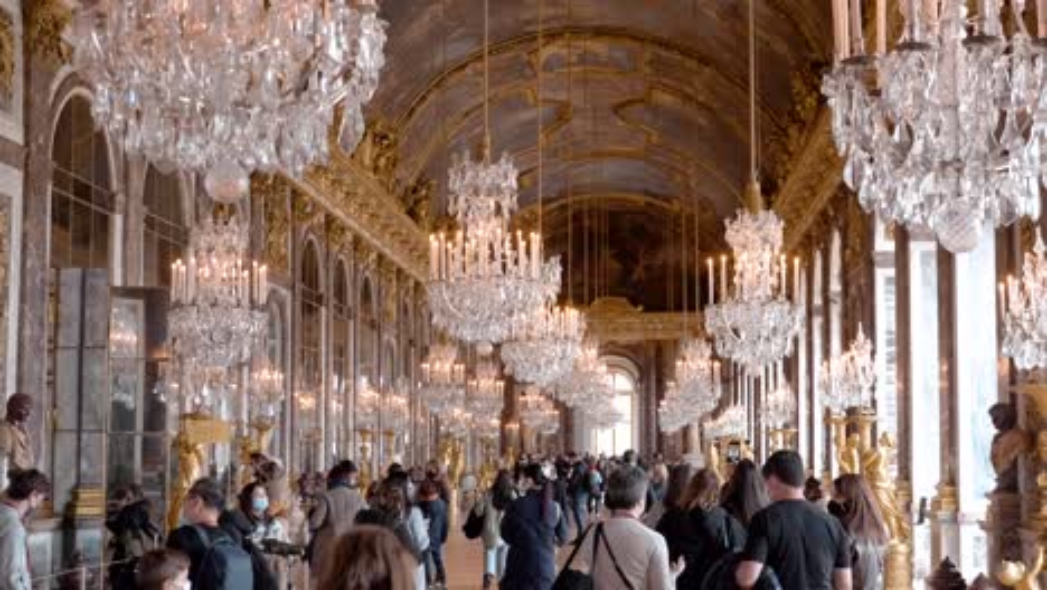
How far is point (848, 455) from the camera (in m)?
13.242
